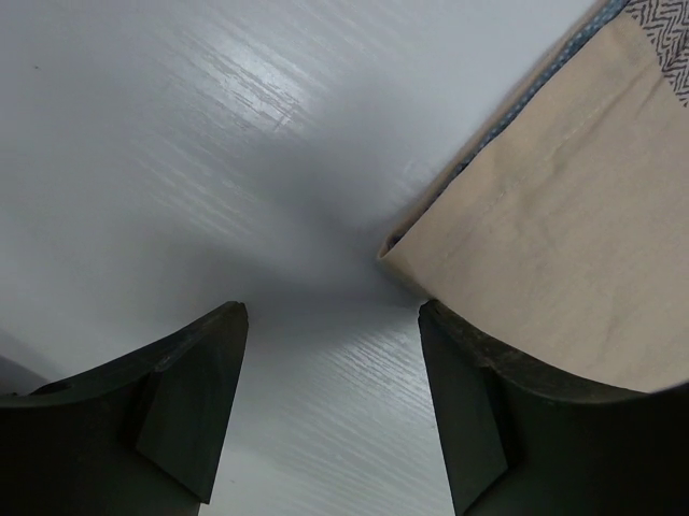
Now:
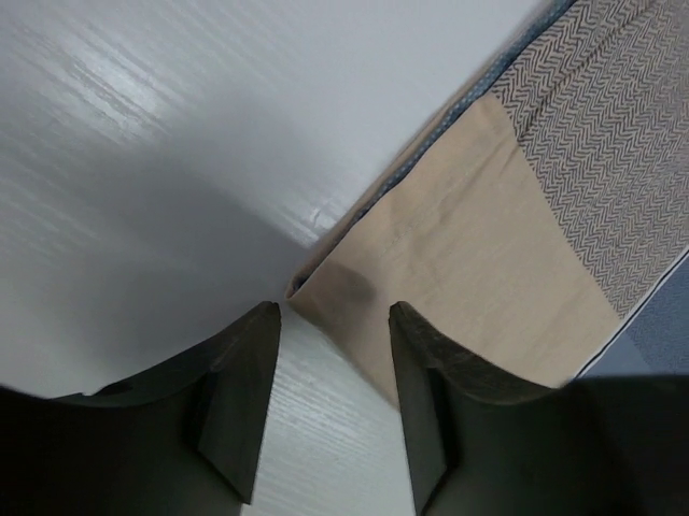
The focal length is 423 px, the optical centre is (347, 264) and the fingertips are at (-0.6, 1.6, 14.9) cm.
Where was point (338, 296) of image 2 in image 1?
[434, 257]
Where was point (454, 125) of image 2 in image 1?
[574, 59]
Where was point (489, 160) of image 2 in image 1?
[620, 98]
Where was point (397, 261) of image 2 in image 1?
[502, 220]
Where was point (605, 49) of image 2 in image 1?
out of view
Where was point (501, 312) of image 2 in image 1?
[637, 282]
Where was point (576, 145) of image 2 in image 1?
out of view
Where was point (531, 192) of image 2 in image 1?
[680, 135]
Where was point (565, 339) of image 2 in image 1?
out of view
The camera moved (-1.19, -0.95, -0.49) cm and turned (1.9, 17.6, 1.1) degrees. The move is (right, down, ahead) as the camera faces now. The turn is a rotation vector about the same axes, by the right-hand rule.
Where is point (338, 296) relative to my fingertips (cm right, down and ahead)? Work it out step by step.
Same point in image 1: (434, 257)
Lens distortion: small
Without the rotation = (434, 257) rotated by (-1.9, -17.6, -1.1) degrees = (303, 271)
Shift in x = 303 - 338 = -35 px
Pixels from centre = 303 - 347 = -44 px
Depth = (focal length * move right - pixels from centre * move ahead) / shift = (423 * (-1.19) - (-44) * (-0.49)) / (-35) = (-503.37 - 21.56) / (-35) = -524.93 / (-35) = 15.0 cm
Right of the camera = (x - centre x) * depth / focal length = (338 - 347) * 15.0 / 423 = -0.3 cm
Down from the camera = (y - centre y) * depth / focal length = (296 - 264) * 15.0 / 423 = 1.1 cm
From the fingertips = (right, down, depth) - fingertips = (-0.3, 1.1, 15.0) - (-0.6, 1.6, 14.9) = (0.3, -0.5, 0.1) cm
Between the fingers? yes
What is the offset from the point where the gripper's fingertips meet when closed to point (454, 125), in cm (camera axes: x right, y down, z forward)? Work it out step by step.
Same point in image 1: (574, 59)
Lens distortion: small
Without the rotation = (574, 59) rotated by (-1.9, -17.6, -1.1) degrees = (421, 93)
Shift in x = 421 - 454 = -33 px
Pixels from centre = 421 - 347 = 74 px
Depth = (focal length * move right - pixels from centre * move ahead) / shift = (423 * (-1.19) - 74 * (-0.49)) / (-33) = (-503.37 - (-36.26)) / (-33) = -467.11 / (-33) = 14.2 cm
Right of the camera = (x - centre x) * depth / focal length = (454 - 347) * 14.2 / 423 = 3.6 cm
Down from the camera = (y - centre y) * depth / focal length = (125 - 264) * 14.2 / 423 = -4.7 cm
From the fingertips = (right, down, depth) - fingertips = (3.6, -4.7, 14.2) - (-0.6, 1.6, 14.9) = (4.2, -6.3, -0.7) cm
Between the fingers? no
